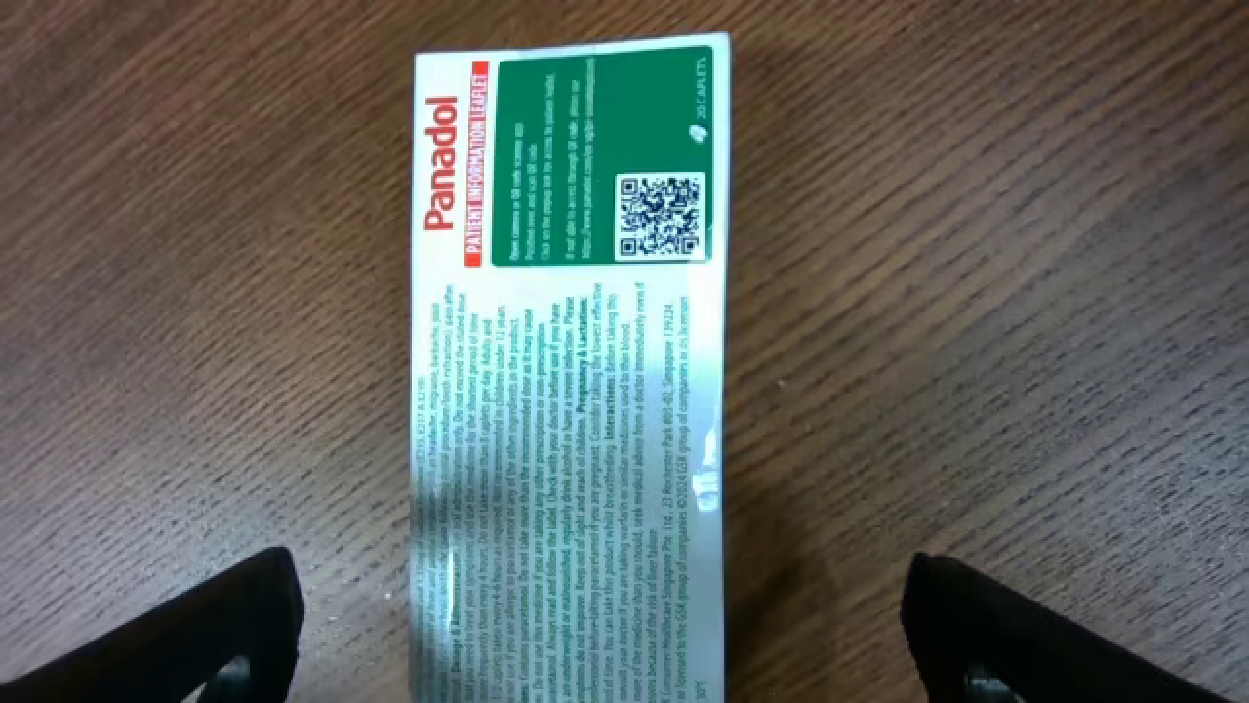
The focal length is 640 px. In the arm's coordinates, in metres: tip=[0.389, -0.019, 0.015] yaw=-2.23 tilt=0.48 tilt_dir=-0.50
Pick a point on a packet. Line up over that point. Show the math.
Packet: at (570, 135)
Spot straight below the gripper: (617, 581)
Error right in the picture ~ -0.008 m
Error up in the picture ~ 0.069 m
Picture right, in the arm's axes = (cos(yaw), sin(yaw)) = (cos(-2.23), sin(-2.23)) = (-0.612, -0.790)
Picture up, in the arm's axes = (-sin(yaw), cos(yaw)) = (0.790, -0.612)
Move = error right * picture right + error up * picture up = -0.008 * (-0.612, -0.790) + 0.069 * (0.790, -0.612) = (0.059, -0.036) m
New position = tip + move = (0.389, -0.019) + (0.059, -0.036) = (0.448, -0.055) m
Length of the move = sqrt(0.059**2 + (-0.036)**2) = 0.069 m
Lined up before moving (within 0.02 m)? 0.069 >= 0.02, so no
